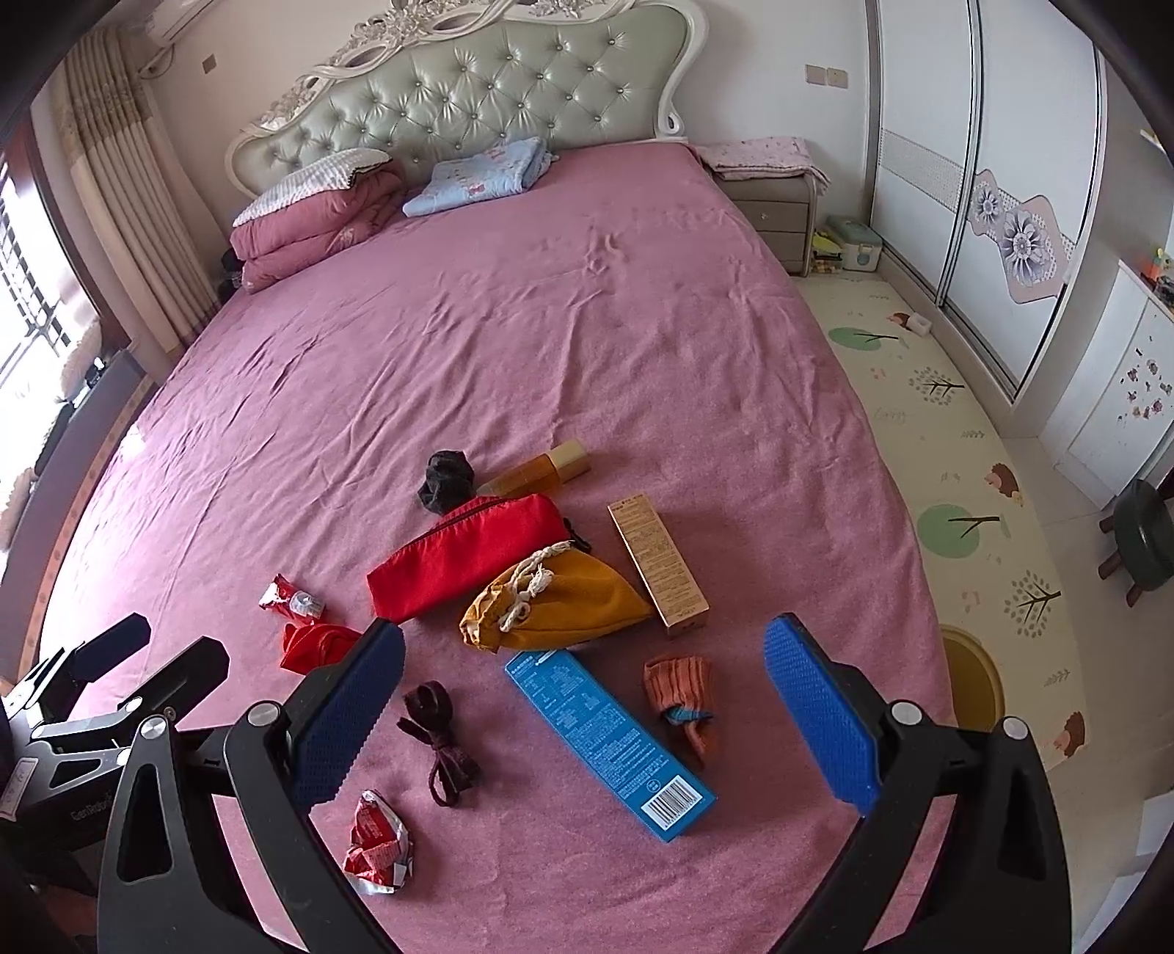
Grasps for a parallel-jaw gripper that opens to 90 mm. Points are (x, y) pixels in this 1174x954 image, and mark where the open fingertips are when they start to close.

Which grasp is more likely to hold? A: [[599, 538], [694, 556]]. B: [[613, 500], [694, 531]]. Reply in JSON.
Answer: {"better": "A", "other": "slips"}

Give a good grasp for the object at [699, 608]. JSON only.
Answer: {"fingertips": [[626, 581], [686, 555]]}

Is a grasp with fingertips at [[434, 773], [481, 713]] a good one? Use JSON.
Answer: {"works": false, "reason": "finger_hits_object"}

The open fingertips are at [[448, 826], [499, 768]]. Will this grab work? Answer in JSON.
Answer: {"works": false, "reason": "slips"}

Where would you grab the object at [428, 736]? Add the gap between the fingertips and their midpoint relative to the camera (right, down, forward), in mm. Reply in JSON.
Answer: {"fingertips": [[406, 739], [461, 695]], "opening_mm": 66, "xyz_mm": [-128, 190, 333]}

